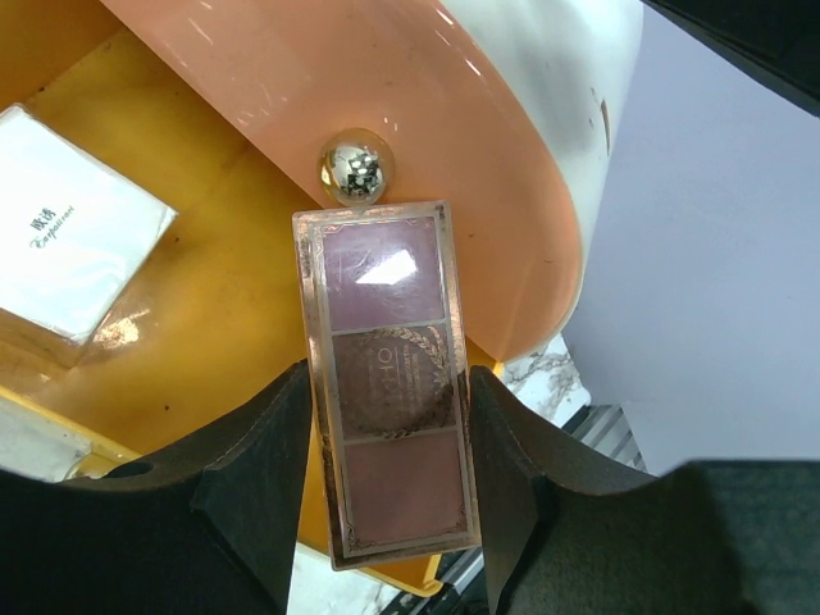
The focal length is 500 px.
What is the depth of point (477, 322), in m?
0.201
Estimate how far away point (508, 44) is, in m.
0.132
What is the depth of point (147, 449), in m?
0.197
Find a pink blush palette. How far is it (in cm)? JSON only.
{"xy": [377, 265], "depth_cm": 14.9}
